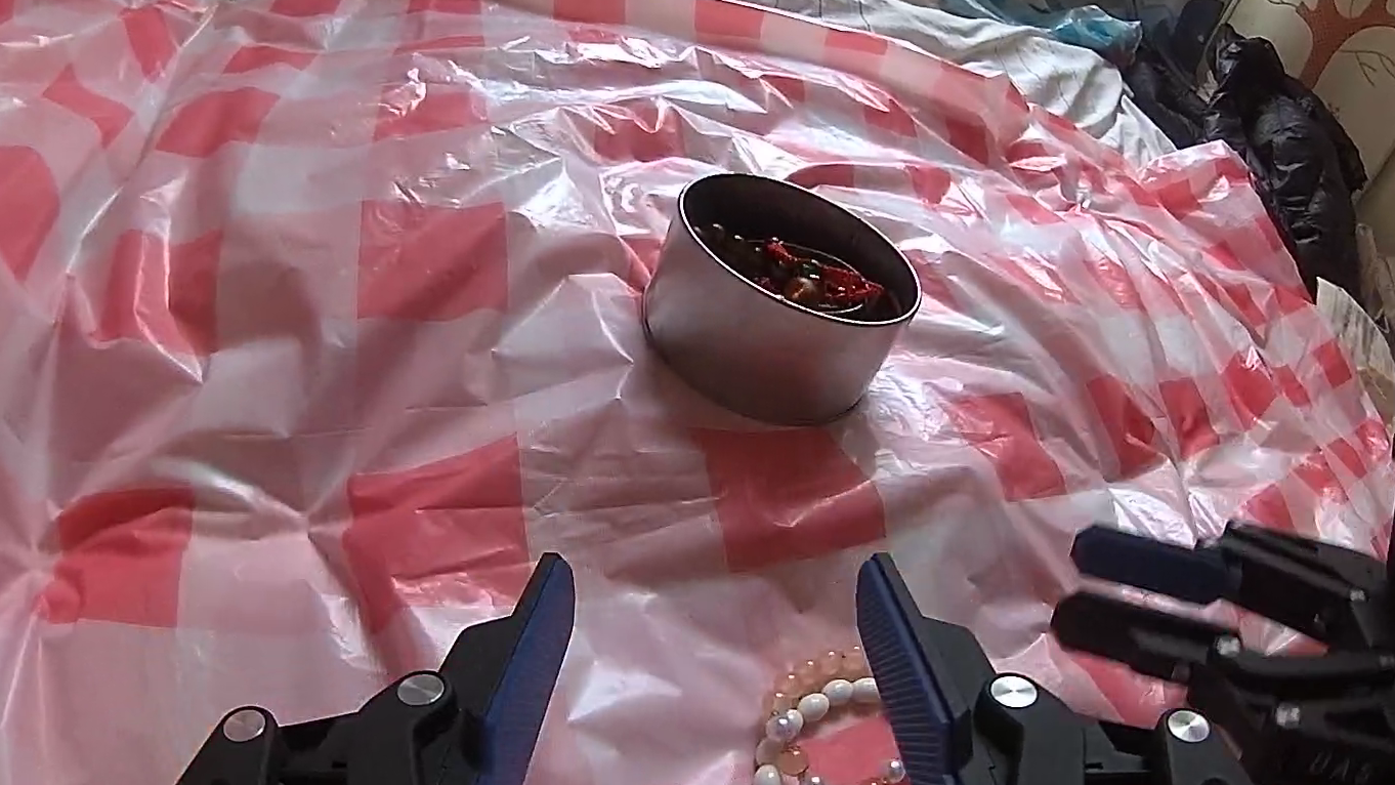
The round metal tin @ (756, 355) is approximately 87 millimeters in width.
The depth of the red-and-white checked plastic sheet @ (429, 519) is 158 millimeters.
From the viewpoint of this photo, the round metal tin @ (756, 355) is 208 millimeters away.
